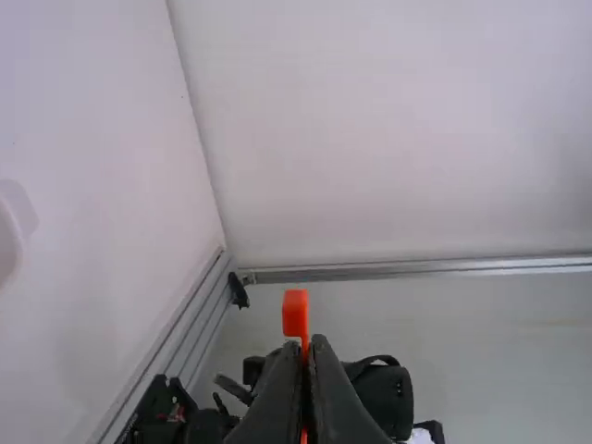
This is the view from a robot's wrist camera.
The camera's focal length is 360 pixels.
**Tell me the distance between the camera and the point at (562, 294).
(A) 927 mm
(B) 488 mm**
A

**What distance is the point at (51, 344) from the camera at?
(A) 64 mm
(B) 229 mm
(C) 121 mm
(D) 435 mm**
D

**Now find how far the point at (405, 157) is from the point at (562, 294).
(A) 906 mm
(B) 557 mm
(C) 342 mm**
B

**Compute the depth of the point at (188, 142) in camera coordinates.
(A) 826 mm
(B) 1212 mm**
A

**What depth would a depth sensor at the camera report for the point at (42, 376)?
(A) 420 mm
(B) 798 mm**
A

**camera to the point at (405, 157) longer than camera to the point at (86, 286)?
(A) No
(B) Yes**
B

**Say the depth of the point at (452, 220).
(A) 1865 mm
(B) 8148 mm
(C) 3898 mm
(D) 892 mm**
D

